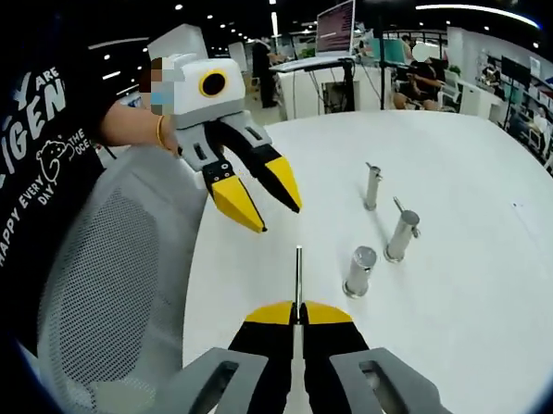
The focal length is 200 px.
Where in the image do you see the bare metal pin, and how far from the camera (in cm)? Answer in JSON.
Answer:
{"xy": [360, 270], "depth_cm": 13.3}

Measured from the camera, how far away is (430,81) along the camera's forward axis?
4.321ft

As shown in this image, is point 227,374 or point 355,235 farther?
point 355,235

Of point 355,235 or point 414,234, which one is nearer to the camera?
point 414,234

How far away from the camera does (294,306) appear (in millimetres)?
107

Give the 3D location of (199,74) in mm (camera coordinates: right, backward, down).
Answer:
(-68, -132, -115)

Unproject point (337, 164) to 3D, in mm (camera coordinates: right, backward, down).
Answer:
(108, -333, -77)

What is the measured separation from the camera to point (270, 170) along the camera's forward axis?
15.5 centimetres

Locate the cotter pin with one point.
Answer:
[299,270]

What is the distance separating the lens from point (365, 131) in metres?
0.414

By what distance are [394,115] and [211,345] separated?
679 millimetres

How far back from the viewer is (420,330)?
12.2cm

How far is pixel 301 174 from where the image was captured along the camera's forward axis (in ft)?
1.089

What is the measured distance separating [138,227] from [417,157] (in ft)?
1.667

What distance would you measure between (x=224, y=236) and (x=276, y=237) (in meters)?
0.075

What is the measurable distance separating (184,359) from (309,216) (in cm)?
24.0

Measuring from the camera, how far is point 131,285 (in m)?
0.201

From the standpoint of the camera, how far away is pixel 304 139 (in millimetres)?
430

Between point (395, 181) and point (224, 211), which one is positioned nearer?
point (224, 211)
